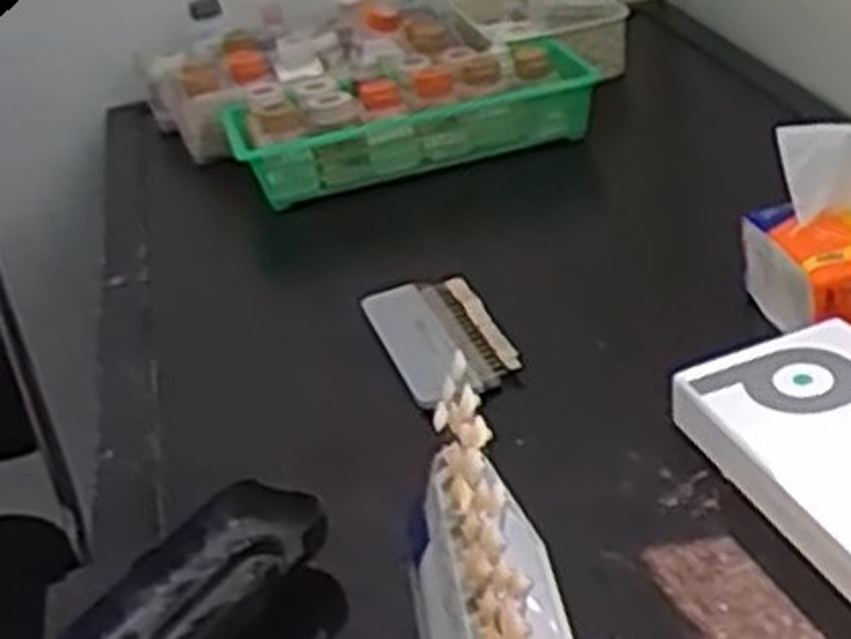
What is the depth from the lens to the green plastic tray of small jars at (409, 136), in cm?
107.7
